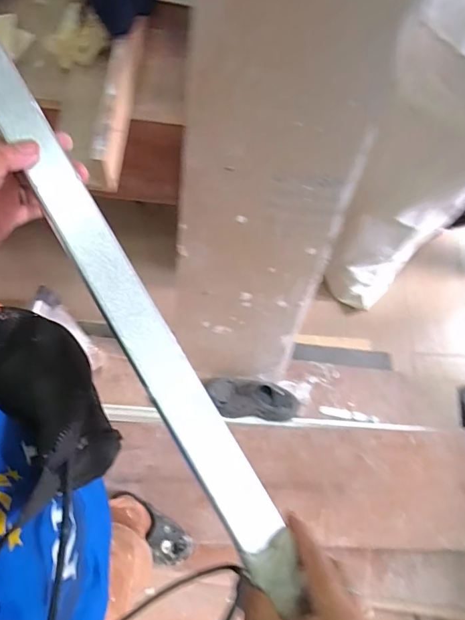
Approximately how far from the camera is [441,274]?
1.73 metres

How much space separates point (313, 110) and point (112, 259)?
57.0 centimetres

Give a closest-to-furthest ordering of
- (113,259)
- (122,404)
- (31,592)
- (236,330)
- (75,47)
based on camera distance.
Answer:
(31,592) < (113,259) < (75,47) < (236,330) < (122,404)

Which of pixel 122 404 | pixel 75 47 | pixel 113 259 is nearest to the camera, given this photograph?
pixel 113 259

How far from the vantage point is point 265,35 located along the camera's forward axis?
68.2 centimetres

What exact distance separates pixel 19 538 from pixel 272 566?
0.544 feet

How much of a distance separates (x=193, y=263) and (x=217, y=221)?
0.450ft

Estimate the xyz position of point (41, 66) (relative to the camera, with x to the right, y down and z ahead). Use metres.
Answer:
(-0.346, -0.439, 0.788)

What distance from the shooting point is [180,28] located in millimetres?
811

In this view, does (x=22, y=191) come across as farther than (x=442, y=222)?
No

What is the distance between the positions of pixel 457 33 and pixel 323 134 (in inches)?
22.38

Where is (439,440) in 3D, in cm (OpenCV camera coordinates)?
(58.8, 37.3, 133.2)

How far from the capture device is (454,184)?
1055mm

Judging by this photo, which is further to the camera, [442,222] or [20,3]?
[442,222]

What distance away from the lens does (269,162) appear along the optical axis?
0.84m

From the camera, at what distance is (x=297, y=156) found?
83.5cm

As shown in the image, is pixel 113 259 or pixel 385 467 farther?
pixel 385 467

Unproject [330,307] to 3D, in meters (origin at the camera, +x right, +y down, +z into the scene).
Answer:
(0.337, -0.007, 1.593)

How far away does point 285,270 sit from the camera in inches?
41.17

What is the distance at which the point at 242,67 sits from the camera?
2.332 feet

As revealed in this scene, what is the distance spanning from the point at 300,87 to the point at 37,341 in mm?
591

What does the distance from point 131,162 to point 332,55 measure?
40.8 cm

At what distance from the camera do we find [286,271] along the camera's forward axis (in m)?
1.05
